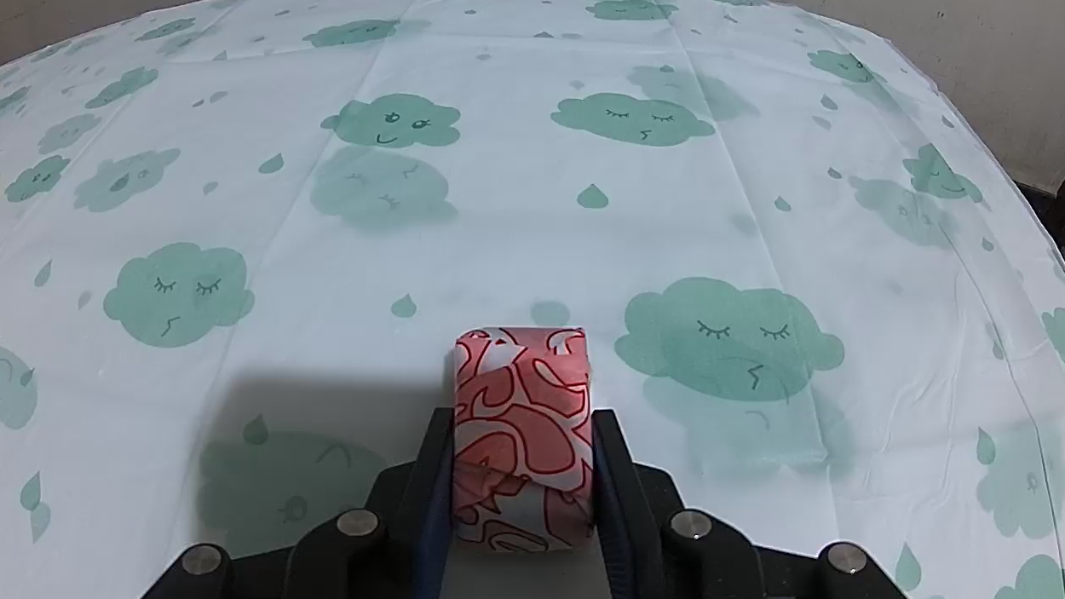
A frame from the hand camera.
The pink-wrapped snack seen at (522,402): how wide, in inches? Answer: 1.1 in
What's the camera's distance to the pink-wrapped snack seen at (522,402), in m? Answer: 0.108 m
